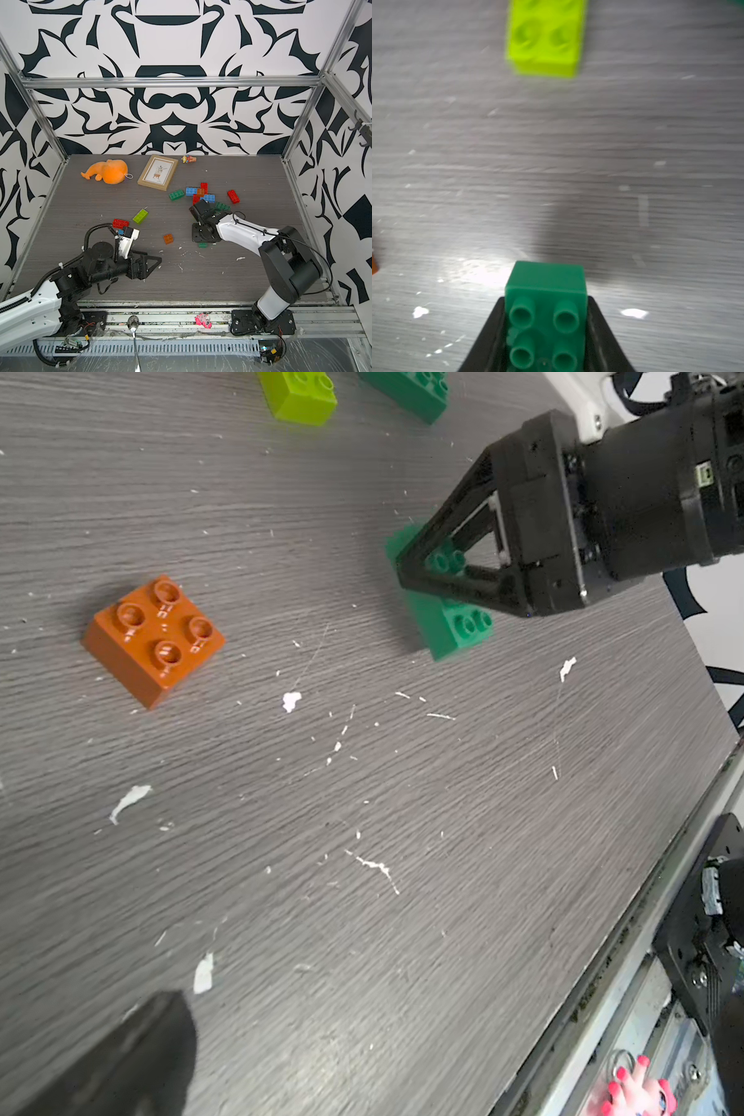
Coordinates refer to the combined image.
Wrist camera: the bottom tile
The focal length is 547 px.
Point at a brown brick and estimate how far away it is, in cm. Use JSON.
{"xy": [152, 640], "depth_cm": 19.1}
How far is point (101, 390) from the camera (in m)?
0.232
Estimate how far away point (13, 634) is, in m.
0.180
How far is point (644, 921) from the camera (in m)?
0.370
